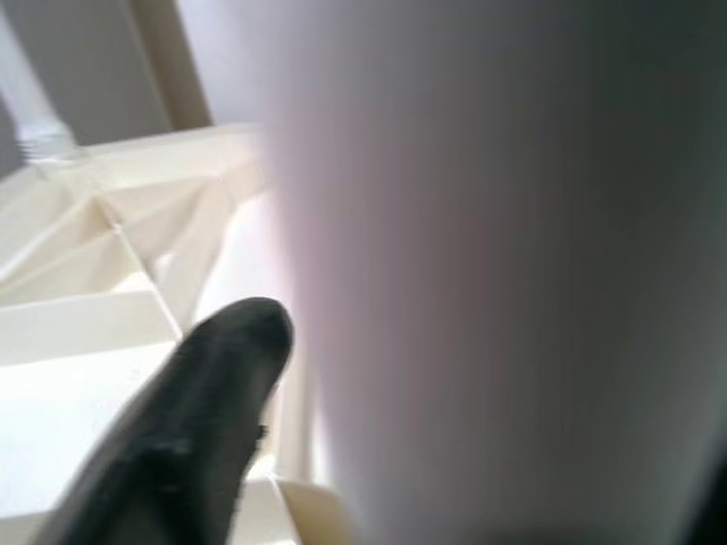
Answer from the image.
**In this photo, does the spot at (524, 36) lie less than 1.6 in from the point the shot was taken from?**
no

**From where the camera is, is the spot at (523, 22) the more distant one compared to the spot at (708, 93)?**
no

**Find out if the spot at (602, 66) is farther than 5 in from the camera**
no

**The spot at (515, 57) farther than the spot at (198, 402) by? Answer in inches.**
about 1.3 in

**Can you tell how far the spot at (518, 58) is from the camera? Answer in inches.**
about 3.9 in

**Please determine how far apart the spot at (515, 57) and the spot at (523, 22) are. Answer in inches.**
about 0.7 in

